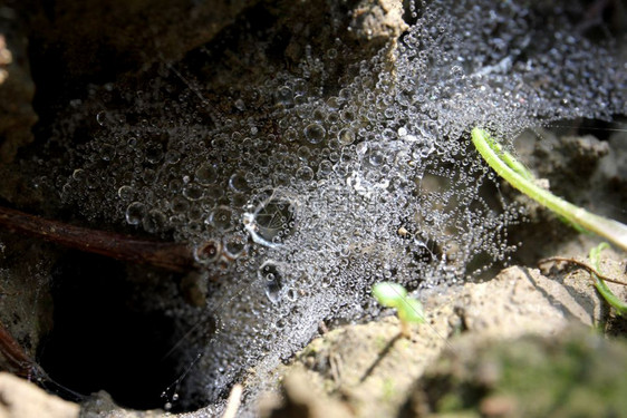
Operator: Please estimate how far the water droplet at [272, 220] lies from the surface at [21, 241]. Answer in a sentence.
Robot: From the water droplet at [272, 220] to the surface at [21, 241] it is 30 mm.
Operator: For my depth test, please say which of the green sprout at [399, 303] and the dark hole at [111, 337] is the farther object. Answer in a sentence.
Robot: Of the green sprout at [399, 303] and the dark hole at [111, 337], the camera is farther from the dark hole.
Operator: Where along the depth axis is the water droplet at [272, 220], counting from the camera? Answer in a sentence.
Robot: Relative to the camera, the water droplet at [272, 220] sits at a depth of 87 mm.
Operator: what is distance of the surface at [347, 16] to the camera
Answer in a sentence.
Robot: The surface at [347, 16] lies at roughly 78 mm from the camera.
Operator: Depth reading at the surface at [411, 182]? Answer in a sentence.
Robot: The z-distance from the camera to the surface at [411, 182] is 87 mm.
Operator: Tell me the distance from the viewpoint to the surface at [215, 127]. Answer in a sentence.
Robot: The camera is separated from the surface at [215, 127] by 83 mm.
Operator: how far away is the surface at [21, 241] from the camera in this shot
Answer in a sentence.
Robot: The camera is separated from the surface at [21, 241] by 82 mm.
